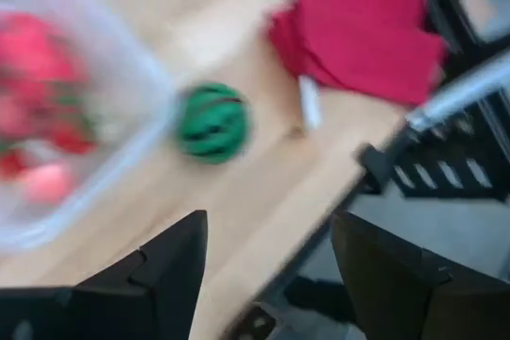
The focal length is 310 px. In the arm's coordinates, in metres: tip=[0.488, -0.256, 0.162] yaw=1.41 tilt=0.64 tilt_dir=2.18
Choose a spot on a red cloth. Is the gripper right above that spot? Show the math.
Red cloth: pixel (351, 42)
Where the gripper would land: (165, 210)
Offset right in the picture ≈ 0.191 m
Offset up in the picture ≈ 0.176 m
Picture right, in the arm's axes = (cos(yaw), sin(yaw)) = (cos(1.41), sin(1.41)) = (0.160, 0.987)
Picture up, in the arm's axes = (-sin(yaw), cos(yaw)) = (-0.987, 0.160)
Move = offset right × picture right + offset up × picture up = 0.191 × (0.160, 0.987) + 0.176 × (-0.987, 0.160) = (-0.143, 0.217) m
Target = tip + move = (0.488, -0.256) + (-0.143, 0.217) = (0.345, -0.039) m
Length of the move = √((-0.143)² + 0.217²) = 0.260 m
Lined up (within 0.02 m)? 0.260 ≥ 0.02, so no
